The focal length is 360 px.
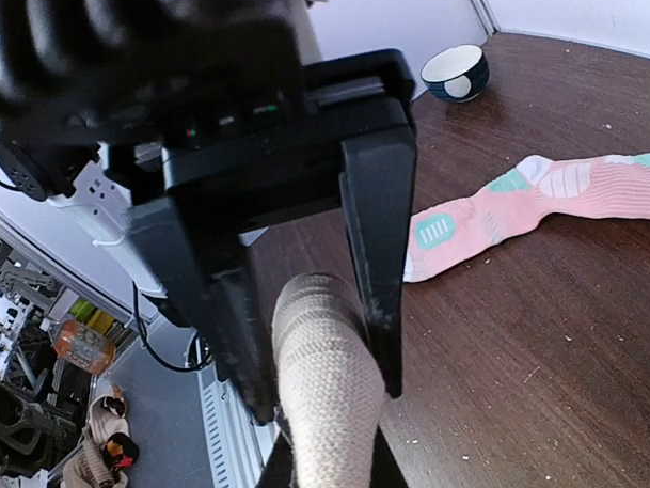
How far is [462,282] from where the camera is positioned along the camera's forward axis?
0.35 metres

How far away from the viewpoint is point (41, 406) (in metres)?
1.89

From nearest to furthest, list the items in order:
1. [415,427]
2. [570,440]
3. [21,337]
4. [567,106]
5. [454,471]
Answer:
[570,440] < [454,471] < [415,427] < [567,106] < [21,337]

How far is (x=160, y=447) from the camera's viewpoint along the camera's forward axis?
0.47 meters

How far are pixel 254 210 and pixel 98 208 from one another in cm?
27.9

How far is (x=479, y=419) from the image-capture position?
0.861 feet

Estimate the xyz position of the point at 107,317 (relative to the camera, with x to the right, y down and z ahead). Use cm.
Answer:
(-57.6, 19.7, 82.8)

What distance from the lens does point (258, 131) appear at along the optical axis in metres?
0.09

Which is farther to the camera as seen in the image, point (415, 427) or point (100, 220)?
point (100, 220)

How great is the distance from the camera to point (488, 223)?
1.203ft

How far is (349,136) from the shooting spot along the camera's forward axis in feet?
0.30

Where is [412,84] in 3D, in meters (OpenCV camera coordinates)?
(0.026, -0.047, 0.099)

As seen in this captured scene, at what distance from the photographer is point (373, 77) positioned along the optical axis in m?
0.10

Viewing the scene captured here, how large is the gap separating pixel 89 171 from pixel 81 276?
44.5 centimetres

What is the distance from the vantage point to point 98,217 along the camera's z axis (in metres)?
0.32

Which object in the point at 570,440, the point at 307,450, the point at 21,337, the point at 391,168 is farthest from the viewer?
the point at 21,337

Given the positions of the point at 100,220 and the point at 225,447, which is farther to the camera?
the point at 225,447

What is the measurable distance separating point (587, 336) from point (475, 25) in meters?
0.69

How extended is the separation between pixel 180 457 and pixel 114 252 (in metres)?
0.31

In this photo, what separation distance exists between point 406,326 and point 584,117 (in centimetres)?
34.9

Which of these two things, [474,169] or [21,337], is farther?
[21,337]

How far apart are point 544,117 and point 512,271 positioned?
239mm

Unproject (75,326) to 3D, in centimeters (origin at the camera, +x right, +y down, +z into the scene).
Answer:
(-60.0, 20.0, 71.4)
